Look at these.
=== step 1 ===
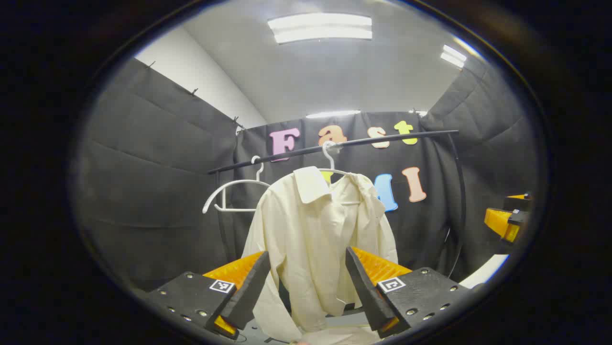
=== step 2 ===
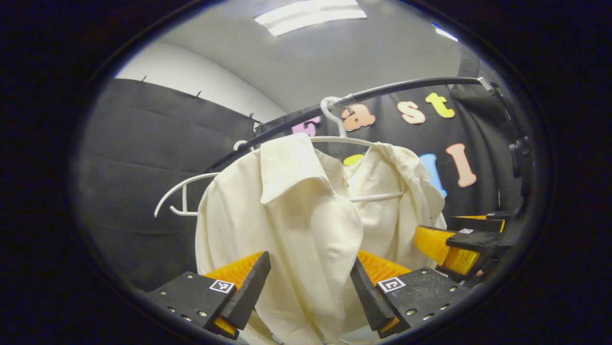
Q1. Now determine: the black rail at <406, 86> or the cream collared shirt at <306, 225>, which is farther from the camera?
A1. black rail

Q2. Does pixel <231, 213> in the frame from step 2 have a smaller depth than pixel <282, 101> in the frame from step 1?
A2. yes

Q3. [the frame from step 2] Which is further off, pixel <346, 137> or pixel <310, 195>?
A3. pixel <346, 137>

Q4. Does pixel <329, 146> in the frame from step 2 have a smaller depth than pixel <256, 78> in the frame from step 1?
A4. yes

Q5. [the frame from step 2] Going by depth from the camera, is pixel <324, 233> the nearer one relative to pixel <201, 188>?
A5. yes

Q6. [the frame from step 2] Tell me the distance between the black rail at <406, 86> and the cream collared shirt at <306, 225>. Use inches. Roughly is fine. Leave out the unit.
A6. 11

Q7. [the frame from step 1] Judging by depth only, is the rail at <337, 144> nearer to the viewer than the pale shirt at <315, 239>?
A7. no

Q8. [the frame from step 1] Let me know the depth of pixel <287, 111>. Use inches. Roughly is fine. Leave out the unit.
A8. 106

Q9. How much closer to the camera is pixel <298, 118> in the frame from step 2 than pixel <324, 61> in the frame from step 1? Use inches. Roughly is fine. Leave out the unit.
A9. 57

